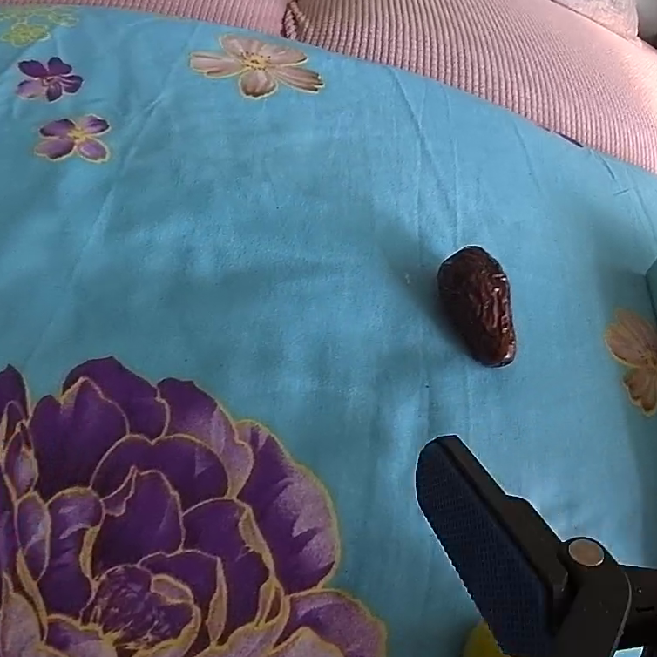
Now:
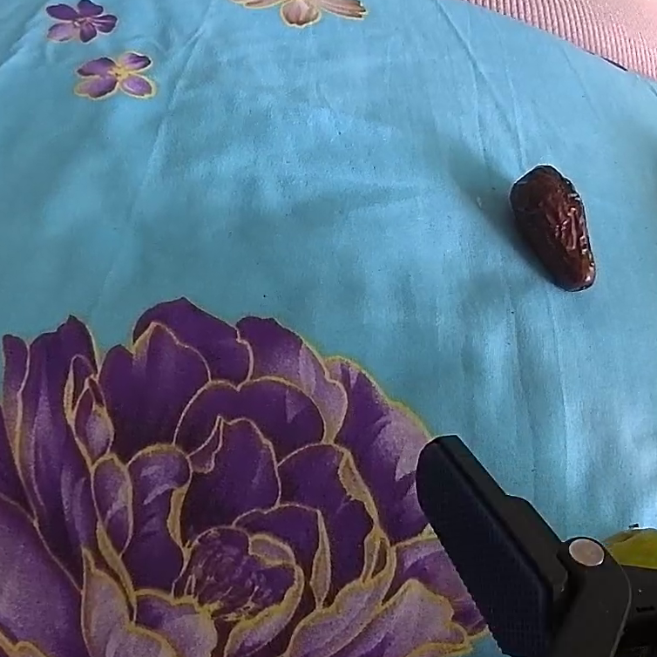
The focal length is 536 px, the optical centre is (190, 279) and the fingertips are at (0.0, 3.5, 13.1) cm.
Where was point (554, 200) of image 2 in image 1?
[477, 281]
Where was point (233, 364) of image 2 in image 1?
[150, 420]
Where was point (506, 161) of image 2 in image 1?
[440, 239]
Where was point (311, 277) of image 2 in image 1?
[231, 344]
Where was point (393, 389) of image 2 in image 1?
[298, 453]
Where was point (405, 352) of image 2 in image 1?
[314, 419]
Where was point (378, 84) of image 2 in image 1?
[322, 160]
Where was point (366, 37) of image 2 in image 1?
[317, 111]
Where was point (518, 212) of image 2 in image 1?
[443, 290]
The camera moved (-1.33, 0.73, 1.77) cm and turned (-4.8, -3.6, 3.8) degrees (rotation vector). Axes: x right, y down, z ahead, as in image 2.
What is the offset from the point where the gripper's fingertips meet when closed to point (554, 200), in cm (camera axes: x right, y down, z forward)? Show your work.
Match in image 1: (477, 281)
Lens distortion: too large to triangulate
Depth ≈ 18.4 cm
Right of the camera ≈ 15.2 cm
Down from the camera ≈ -3.3 cm
Offset = (right, down, depth) - fingertips = (15.2, -3.3, 18.4) - (0.0, 3.5, 13.1) = (15.2, -6.8, 5.3) cm
Between the fingers? no
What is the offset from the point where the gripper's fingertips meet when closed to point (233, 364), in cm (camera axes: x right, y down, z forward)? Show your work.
Match in image 1: (150, 420)
Lens distortion: small
Without the rotation = (150, 420) rotated by (4.8, 3.6, -3.8) degrees = (192, 374)
Shift in x = 192 - 233 = -41 px
Pixels from centre = 192 - 190 = 2 px
Depth = (focal length · move right - pixels from centre · move ahead) / shift = (536 · (-1.33) - 2 · 1.77) / (-41) = (-712.88 - 3.54) / (-41) = -716.42 / (-41) = 17.5 cm
Right of the camera = (x - centre x) · depth / focal length = (233 - 190) · 17.5 / 536 = 1.4 cm
Down from the camera = (y - centre y) · depth / focal length = (364 - 279) · 17.5 / 536 = 2.8 cm
Offset = (right, down, depth) - fingertips = (1.4, 2.8, 17.5) - (0.0, 3.5, 13.1) = (1.4, -0.7, 4.4) cm
Between the fingers? no
